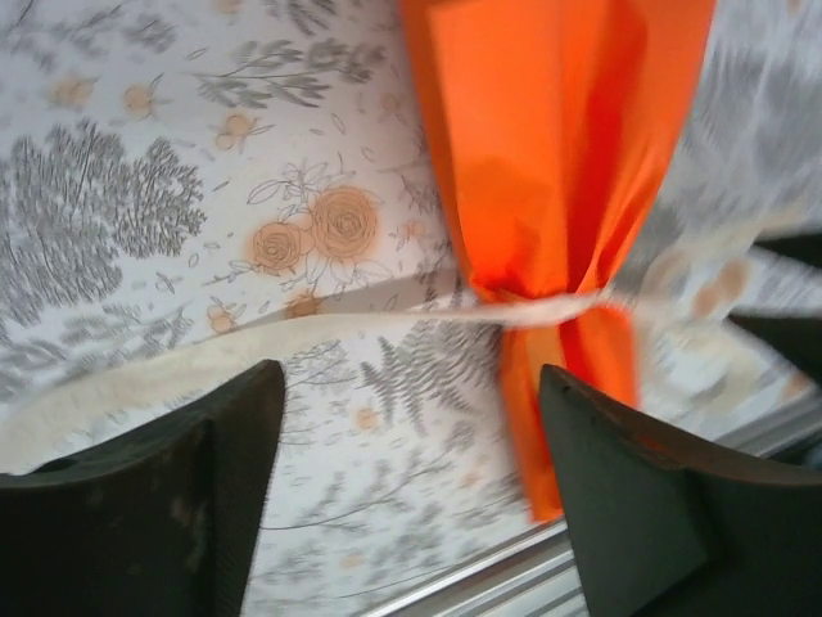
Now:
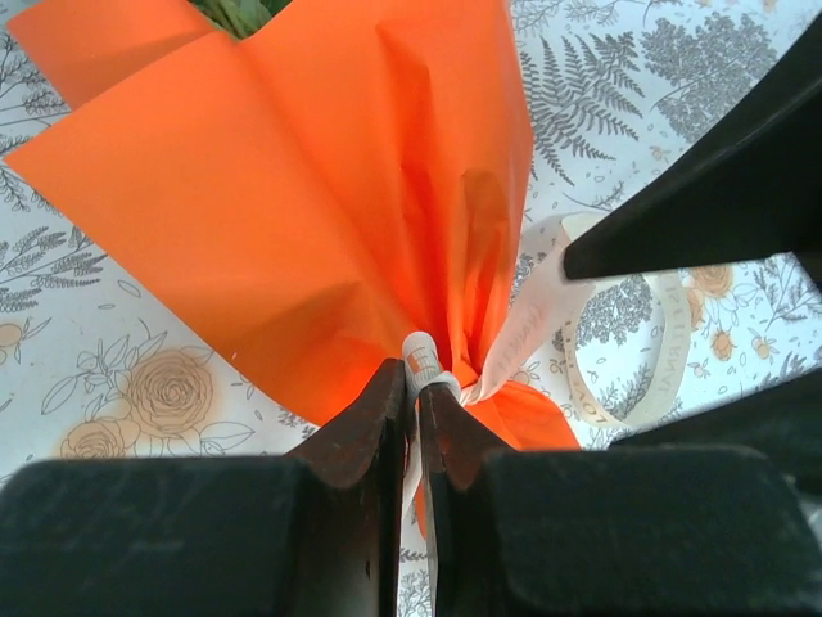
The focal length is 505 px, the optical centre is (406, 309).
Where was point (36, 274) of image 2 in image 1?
[271, 81]
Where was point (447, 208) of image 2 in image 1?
[621, 164]
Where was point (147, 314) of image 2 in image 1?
[345, 151]
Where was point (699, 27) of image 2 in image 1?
[812, 78]
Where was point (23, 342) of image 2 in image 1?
[248, 137]
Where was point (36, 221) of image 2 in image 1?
[284, 33]
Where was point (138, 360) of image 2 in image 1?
[327, 187]
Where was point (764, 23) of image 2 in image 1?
out of view
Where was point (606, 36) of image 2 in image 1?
[746, 56]
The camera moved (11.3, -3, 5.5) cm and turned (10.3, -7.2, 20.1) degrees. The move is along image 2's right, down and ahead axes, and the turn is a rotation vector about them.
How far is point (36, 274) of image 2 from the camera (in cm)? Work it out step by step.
In image 1: (271, 81)
Lens distortion: small
Corrected for the turn = (271, 81) rotated by (-10.3, 7.2, -20.1) degrees = (293, 230)
Disparity in x = 293 - 36 = 257 px
Pixels from centre = 293 - 406 = -113 px
Depth = (focal length * move right - pixels from centre * move ahead) / disparity = (505 * 11.3 - (-113) * 5.5) / 257 = (5706.5 - (-621.5)) / 257 = 6328 / 257 = 24.6 cm
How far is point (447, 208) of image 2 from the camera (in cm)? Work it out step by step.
In image 1: (621, 164)
Lens distortion: small
Corrected for the turn = (621, 164) rotated by (-10.3, 7.2, -20.1) degrees = (637, 176)
Disparity in x = 637 - 447 = 190 px
Pixels from centre = 637 - 406 = 231 px
Depth = (focal length * move right - pixels from centre * move ahead) / disparity = (505 * 11.3 - 231 * 5.5) / 190 = (5706.5 - 1270.5) / 190 = 4436 / 190 = 23.3 cm
